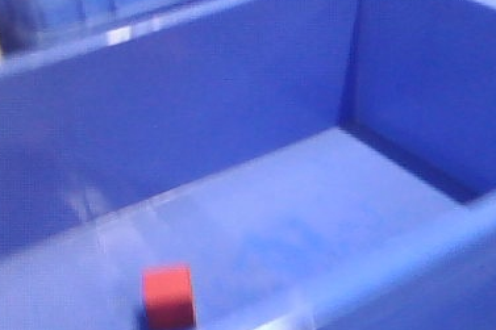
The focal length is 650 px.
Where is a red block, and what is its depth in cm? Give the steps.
Position in the image: (167, 285)
Opposite edges: (165, 267), (171, 329)
Size in the image = √((171 − 165)² + (329 − 267)²) = 62 px
True size ≈ 4.5 cm
Depth = focal length × true size / size in the image = 650 × 4.5 / 62 = 47.2 cm
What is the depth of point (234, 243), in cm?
54.9
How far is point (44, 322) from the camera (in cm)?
49.1
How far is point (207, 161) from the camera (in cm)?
62.6
